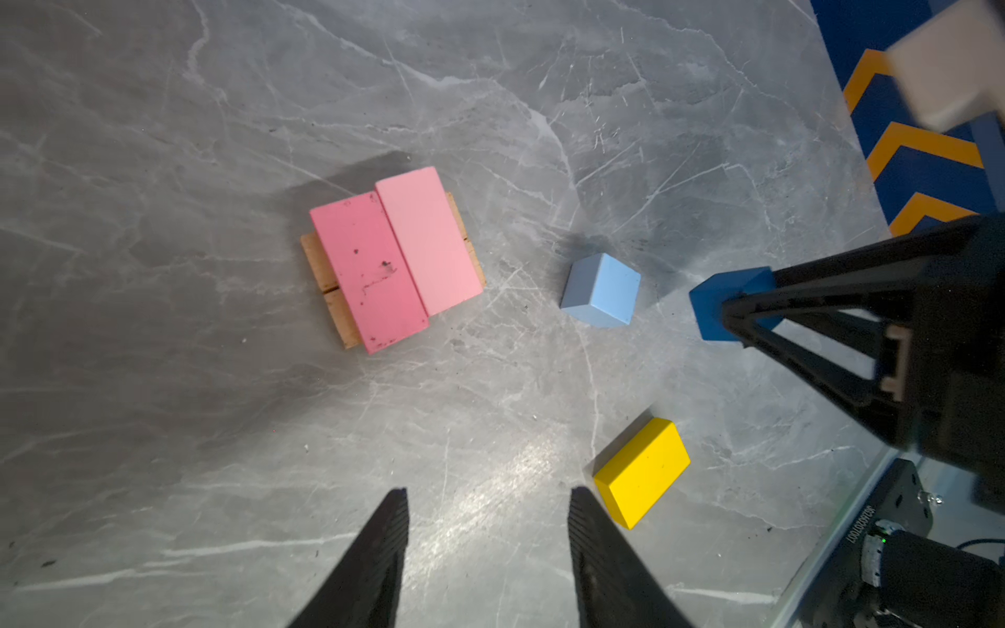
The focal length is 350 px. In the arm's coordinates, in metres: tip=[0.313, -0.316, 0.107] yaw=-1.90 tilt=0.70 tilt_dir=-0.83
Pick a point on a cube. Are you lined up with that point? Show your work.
Cube: at (602, 286)
Spot straight below the gripper: (418, 439)
Error right in the picture: about 0.093 m
Error up in the picture: about 0.074 m
Picture right, in the arm's axes = (cos(yaw), sin(yaw)) = (cos(-1.90), sin(-1.90)) = (-0.323, -0.946)
Picture up, in the arm's axes = (-sin(yaw), cos(yaw)) = (0.946, -0.323)
Move = error right * picture right + error up * picture up = 0.093 * (-0.323, -0.946) + 0.074 * (0.946, -0.323) = (0.040, -0.112) m
Target = tip + move = (0.313, -0.316) + (0.040, -0.112) = (0.353, -0.428) m
Distance to move = sqrt(0.040^2 + (-0.112)^2) = 0.119 m
Lined up (within 0.02 m)? 0.119 >= 0.02, so no
